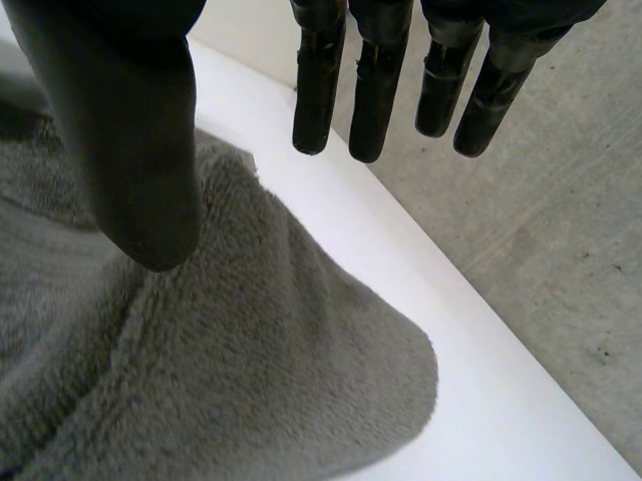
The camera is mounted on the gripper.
1. Is point (639, 281) in excess of 10 inches from the lens?
yes
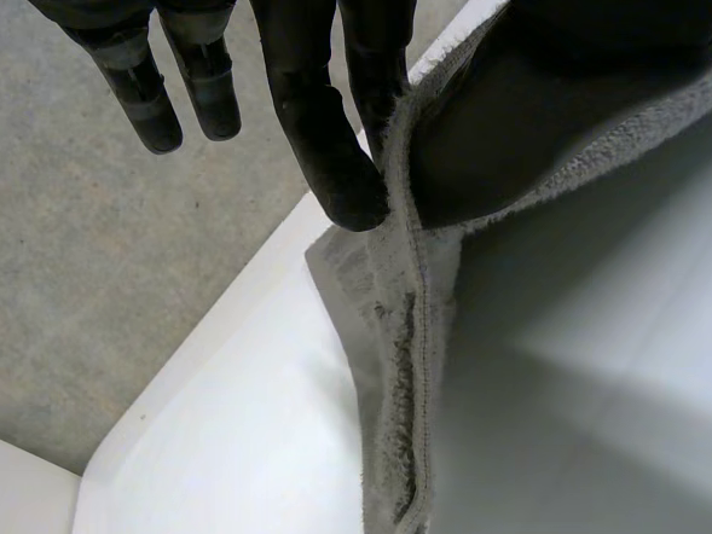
2. Is point (248, 133) in excess of 20 inches from the lens?
yes
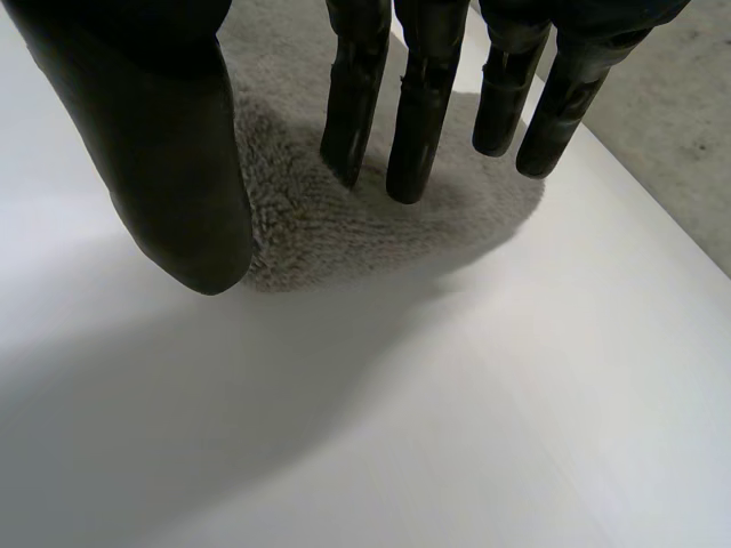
3. Is point (629, 125) in excess of 60 inches from the lens?
no
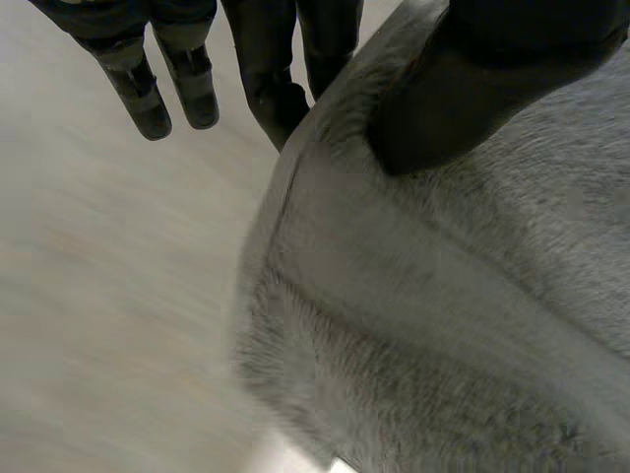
4. Is point (151, 278) in excess of 40 inches from the lens?
no
